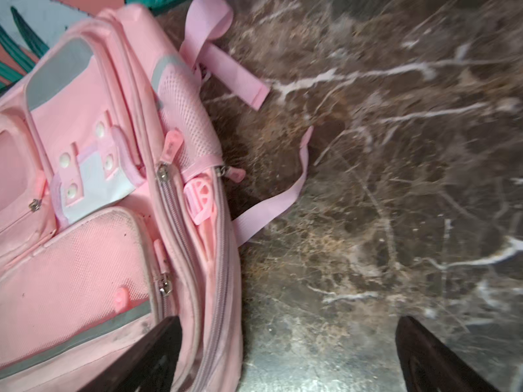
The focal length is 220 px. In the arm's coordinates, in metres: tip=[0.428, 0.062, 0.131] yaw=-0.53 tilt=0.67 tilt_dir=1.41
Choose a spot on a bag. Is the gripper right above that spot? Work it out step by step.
Bag: at (107, 248)
Spot straight below the gripper: (318, 280)
Error right in the picture ≈ -0.183 m
Error up in the picture ≈ 0.029 m
Picture right, in the arm's axes = (cos(yaw), sin(yaw)) = (cos(-0.53), sin(-0.53)) = (0.863, -0.506)
Picture up, in the arm's axes = (-sin(yaw), cos(yaw)) = (0.506, 0.863)
Move = error right · picture right + error up · picture up = -0.183 · (0.863, -0.506) + 0.029 · (0.506, 0.863) = (-0.143, 0.118) m
New position = tip + move = (0.428, 0.062) + (-0.143, 0.118) = (0.285, 0.180) m
Distance to move = √((-0.143)² + 0.118²) = 0.185 m
Lined up (within 0.02 m)? 0.185 ≥ 0.02, so no
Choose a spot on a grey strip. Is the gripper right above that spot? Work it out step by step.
Grey strip: at (140, 311)
Spot straight below the gripper: (318, 280)
Error right in the picture ≈ -0.136 m
Error up in the picture ≈ -0.018 m
Picture right, in the arm's axes = (cos(yaw), sin(yaw)) = (cos(-0.53), sin(-0.53)) = (0.863, -0.506)
Picture up, in the arm's axes = (-sin(yaw), cos(yaw)) = (0.506, 0.863)
Move = error right · picture right + error up · picture up = -0.136 · (0.863, -0.506) + (-0.018) · (0.506, 0.863) = (-0.126, 0.053) m
New position = tip + move = (0.428, 0.062) + (-0.126, 0.053) = (0.302, 0.115) m
Distance to move = √((-0.126)² + 0.053²) = 0.137 m
Lined up (within 0.02 m)? 0.137 ≥ 0.02, so no
